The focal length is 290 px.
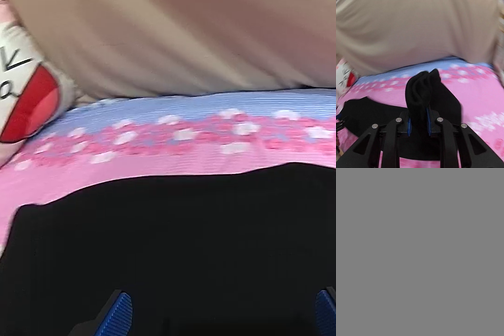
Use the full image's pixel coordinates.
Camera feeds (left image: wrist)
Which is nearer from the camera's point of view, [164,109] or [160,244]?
[160,244]

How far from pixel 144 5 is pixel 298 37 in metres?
0.25

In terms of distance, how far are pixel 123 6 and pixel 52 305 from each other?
447 millimetres

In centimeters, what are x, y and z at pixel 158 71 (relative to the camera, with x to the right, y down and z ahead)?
(-2.2, -18.1, 52.0)

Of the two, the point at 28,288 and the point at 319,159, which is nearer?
the point at 28,288

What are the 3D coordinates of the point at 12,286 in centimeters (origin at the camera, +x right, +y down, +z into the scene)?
(-15.8, 10.4, 23.4)

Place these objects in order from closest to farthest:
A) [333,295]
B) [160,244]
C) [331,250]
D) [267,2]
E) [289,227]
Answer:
[333,295], [331,250], [289,227], [160,244], [267,2]

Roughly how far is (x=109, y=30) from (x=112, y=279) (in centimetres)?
43.4

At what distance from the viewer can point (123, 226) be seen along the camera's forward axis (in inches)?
10.24

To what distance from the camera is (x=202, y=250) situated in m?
0.22

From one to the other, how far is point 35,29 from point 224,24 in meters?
0.42

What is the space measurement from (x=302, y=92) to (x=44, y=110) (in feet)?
1.69

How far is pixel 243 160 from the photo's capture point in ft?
1.08

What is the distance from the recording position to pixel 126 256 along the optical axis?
232mm

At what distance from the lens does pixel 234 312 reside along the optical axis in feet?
0.55

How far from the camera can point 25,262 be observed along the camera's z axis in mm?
256

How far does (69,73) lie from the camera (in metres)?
0.60

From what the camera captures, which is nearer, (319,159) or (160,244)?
(160,244)

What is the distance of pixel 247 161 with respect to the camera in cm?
32.6

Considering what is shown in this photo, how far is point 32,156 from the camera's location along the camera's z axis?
515mm

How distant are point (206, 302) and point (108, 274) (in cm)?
8.6

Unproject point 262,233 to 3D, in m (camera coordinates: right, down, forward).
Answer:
(0.076, 0.051, 0.216)

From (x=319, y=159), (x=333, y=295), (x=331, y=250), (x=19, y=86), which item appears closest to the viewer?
(x=333, y=295)
